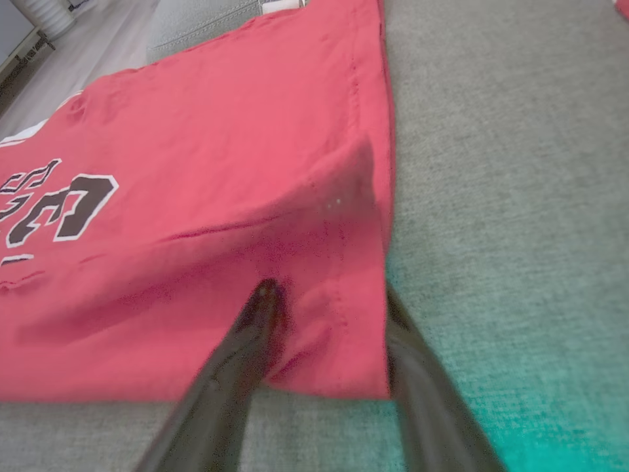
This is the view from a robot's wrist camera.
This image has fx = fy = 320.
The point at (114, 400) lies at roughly 11 centimetres from the camera.
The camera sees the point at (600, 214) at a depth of 9 centimetres.
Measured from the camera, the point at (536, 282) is 8 centimetres away.
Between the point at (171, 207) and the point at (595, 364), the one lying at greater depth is the point at (171, 207).
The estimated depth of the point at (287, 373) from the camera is 9 centimetres.
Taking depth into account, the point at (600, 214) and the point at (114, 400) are 16 centimetres apart.
